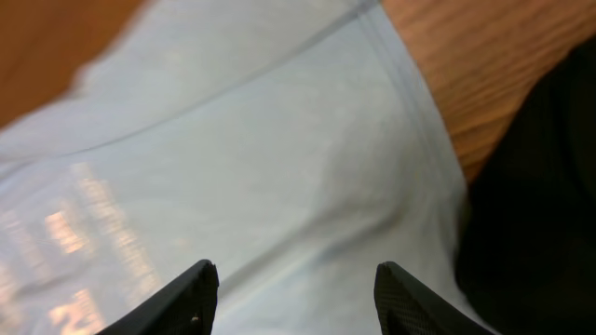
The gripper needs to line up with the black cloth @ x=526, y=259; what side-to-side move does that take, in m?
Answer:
Right 0.121 m
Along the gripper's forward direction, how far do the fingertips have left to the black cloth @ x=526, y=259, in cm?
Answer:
Around 5.1 cm
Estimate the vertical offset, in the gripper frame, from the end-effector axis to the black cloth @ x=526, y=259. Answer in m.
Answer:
Down 0.038 m
